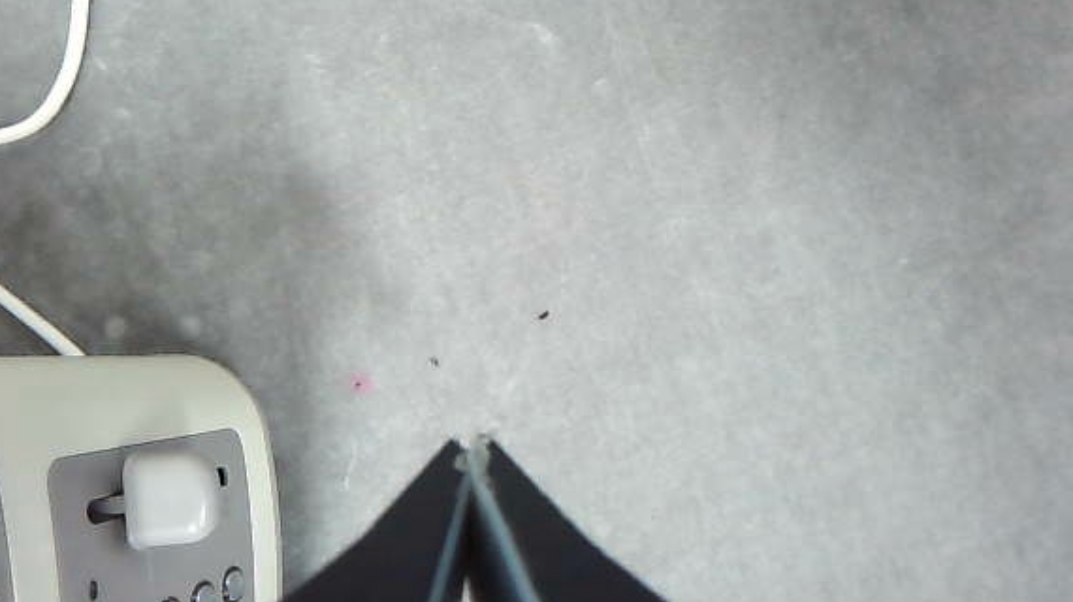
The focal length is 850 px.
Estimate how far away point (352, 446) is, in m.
0.38
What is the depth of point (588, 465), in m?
0.36
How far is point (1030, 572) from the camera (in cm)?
32.1
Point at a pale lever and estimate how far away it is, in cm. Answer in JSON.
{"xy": [172, 499], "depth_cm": 25.4}
